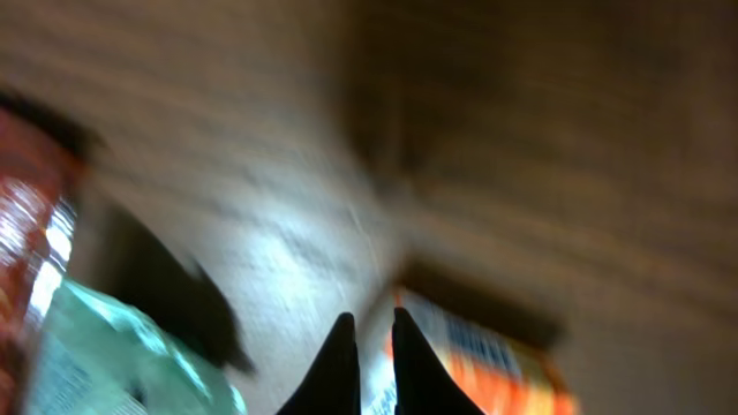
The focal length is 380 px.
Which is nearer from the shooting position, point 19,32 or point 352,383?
point 352,383

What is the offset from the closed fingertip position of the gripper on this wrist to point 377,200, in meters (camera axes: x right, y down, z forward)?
(0.004, -0.037, 0.033)

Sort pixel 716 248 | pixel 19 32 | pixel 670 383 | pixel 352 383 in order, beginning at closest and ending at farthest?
1. pixel 352 383
2. pixel 19 32
3. pixel 716 248
4. pixel 670 383

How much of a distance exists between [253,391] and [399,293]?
0.077 m

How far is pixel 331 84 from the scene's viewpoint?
115 mm

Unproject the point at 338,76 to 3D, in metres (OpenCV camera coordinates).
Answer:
(-0.008, -0.039, 0.114)

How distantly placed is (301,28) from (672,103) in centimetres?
11.7

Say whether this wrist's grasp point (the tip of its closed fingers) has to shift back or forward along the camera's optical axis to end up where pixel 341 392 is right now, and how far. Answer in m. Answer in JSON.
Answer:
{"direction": "back", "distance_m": 0.034}

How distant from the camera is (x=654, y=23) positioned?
10.9 centimetres

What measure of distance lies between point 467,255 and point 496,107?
52mm

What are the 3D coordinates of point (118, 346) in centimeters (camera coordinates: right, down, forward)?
(-7.9, 4.5, 11.8)

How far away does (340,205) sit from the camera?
12.8 cm

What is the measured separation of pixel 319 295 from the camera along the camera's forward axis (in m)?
0.141

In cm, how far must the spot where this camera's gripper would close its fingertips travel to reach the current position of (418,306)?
5.1

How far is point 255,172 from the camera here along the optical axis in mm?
124

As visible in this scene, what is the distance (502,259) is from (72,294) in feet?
0.469

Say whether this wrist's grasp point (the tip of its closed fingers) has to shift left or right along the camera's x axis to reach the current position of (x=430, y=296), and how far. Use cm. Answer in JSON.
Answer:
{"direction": "right", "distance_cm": 2.5}

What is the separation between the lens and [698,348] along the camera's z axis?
0.488 feet

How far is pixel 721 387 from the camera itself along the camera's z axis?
0.156 m

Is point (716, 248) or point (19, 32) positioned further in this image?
point (716, 248)

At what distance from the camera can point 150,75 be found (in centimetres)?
11.4

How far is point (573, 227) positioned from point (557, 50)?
0.060 metres

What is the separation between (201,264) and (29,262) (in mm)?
52

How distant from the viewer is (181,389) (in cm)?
12.4

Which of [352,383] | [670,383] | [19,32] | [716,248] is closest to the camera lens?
[352,383]

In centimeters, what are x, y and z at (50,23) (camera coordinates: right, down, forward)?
(-9.3, -5.4, 10.9)

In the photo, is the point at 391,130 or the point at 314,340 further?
the point at 314,340
